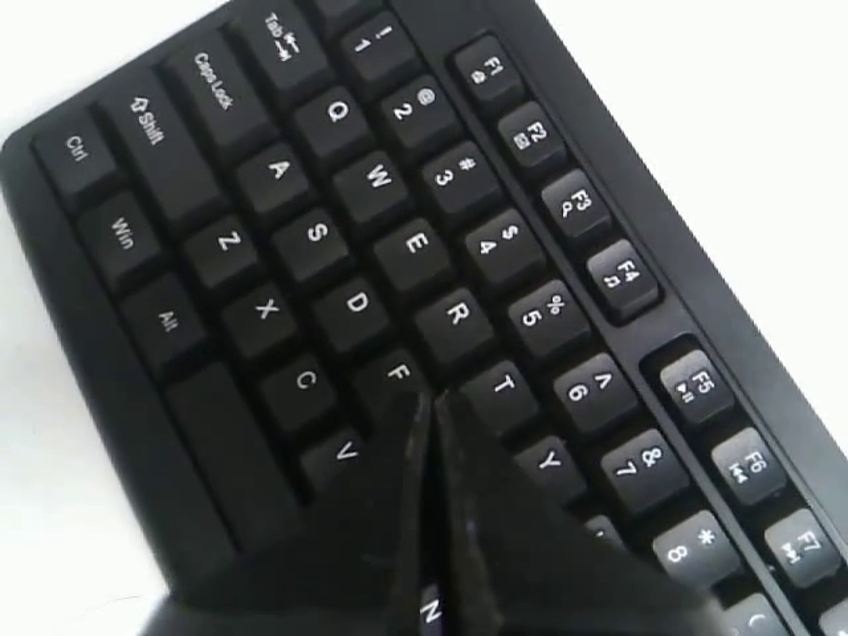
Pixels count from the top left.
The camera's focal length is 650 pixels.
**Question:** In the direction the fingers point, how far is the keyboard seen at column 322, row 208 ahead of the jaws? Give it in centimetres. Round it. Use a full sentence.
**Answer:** The forward offset of the keyboard seen at column 322, row 208 from the gripper's fingertips along the gripper's pointing direction is 5 cm.

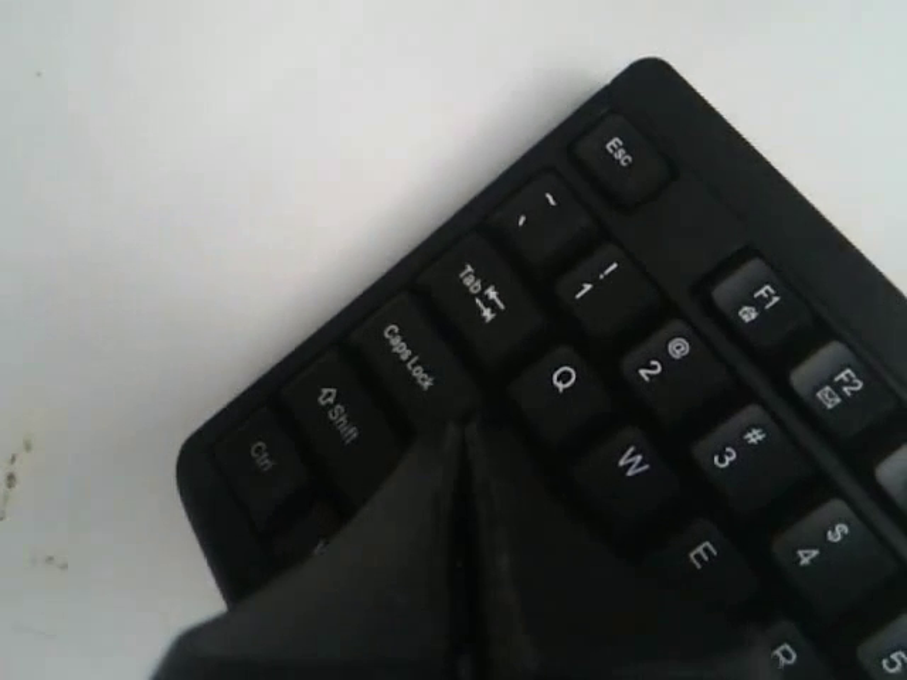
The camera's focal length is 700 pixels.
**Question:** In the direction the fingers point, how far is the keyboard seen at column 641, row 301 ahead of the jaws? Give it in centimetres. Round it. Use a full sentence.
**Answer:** The forward offset of the keyboard seen at column 641, row 301 from the gripper's fingertips along the gripper's pointing direction is 2 cm.

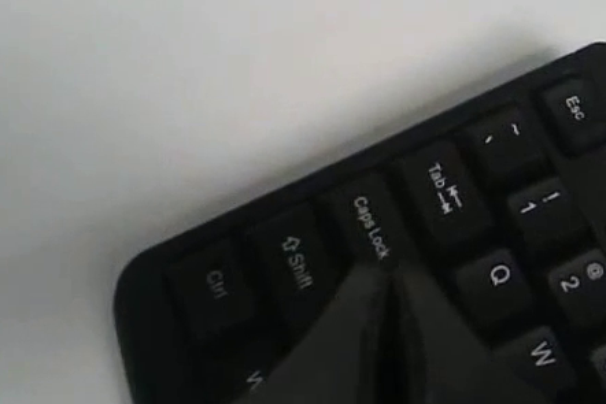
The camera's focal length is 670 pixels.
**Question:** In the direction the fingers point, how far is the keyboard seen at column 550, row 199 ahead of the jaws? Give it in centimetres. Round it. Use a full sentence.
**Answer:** The forward offset of the keyboard seen at column 550, row 199 from the gripper's fingertips along the gripper's pointing direction is 4 cm.

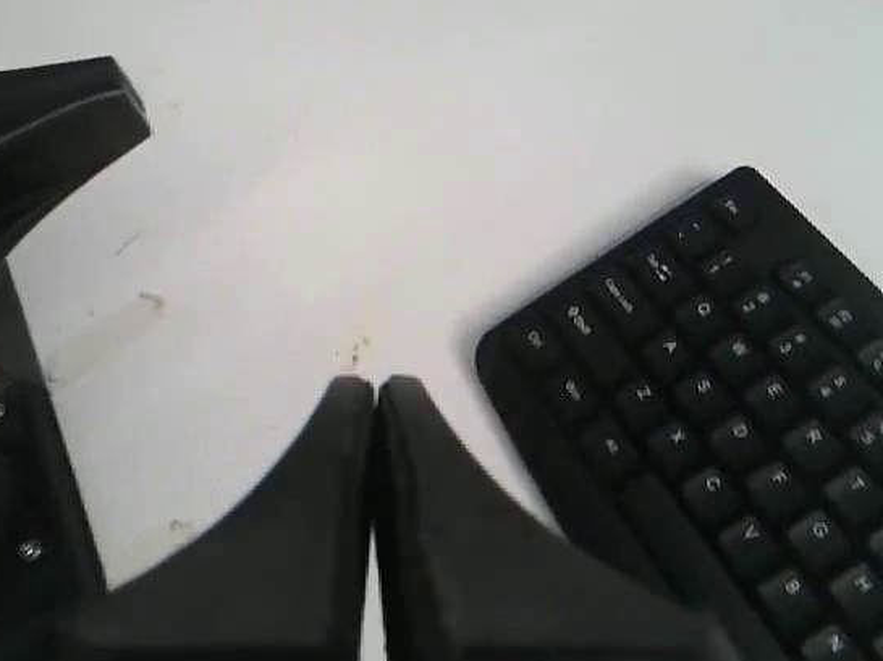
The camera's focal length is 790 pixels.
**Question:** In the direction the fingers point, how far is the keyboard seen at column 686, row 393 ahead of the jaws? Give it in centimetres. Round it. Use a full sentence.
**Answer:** The forward offset of the keyboard seen at column 686, row 393 from the gripper's fingertips along the gripper's pointing direction is 16 cm.

